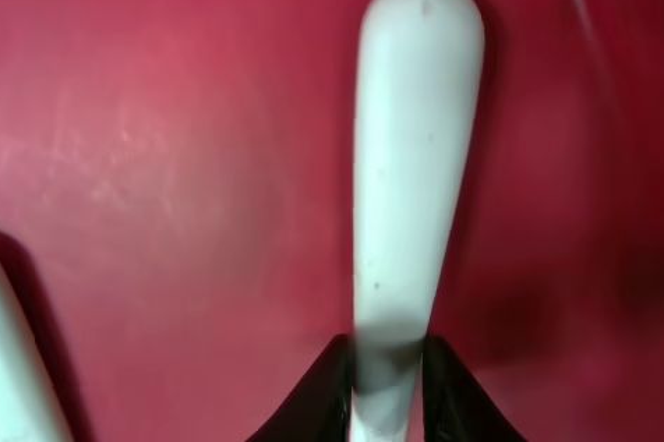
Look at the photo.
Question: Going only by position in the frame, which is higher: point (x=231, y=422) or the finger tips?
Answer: the finger tips

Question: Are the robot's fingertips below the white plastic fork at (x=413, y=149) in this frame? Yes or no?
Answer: yes

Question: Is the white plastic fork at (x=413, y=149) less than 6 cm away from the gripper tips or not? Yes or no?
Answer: yes

